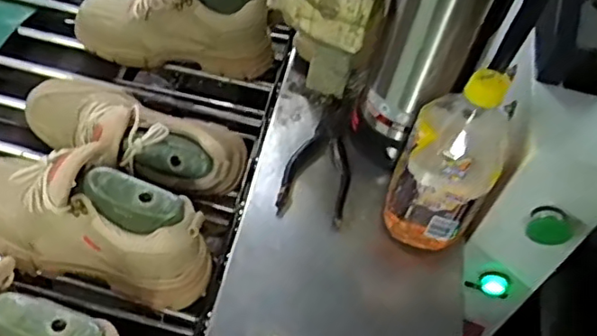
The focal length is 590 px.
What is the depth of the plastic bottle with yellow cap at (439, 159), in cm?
55.9
